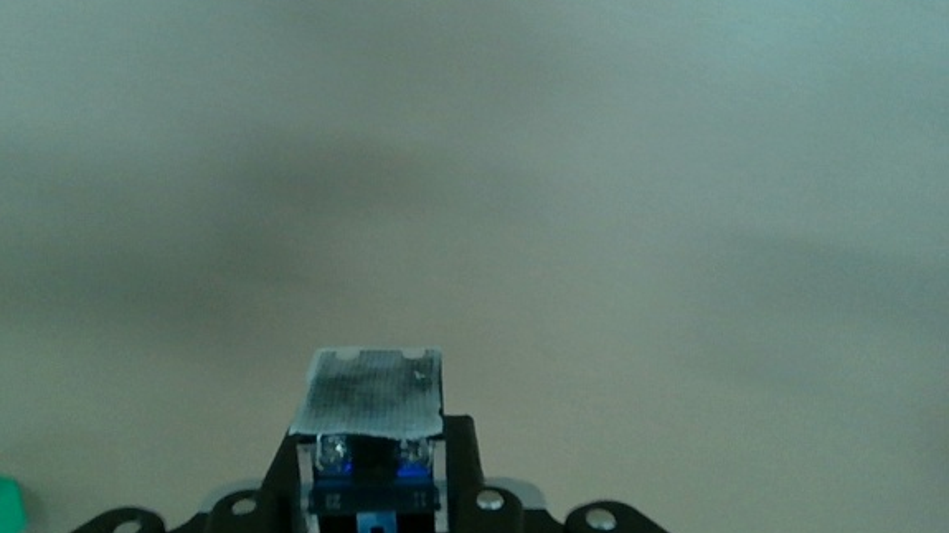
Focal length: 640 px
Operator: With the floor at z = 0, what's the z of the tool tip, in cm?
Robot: The tips are 20.6 cm up.
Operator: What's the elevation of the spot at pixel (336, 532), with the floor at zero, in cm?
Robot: Its height is 24.6 cm.
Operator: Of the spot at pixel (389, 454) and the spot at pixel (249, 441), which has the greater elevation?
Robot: The spot at pixel (389, 454) is higher.
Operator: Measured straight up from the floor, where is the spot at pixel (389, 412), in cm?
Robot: Its height is 23.2 cm.
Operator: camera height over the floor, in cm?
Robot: It's 33.2 cm up.
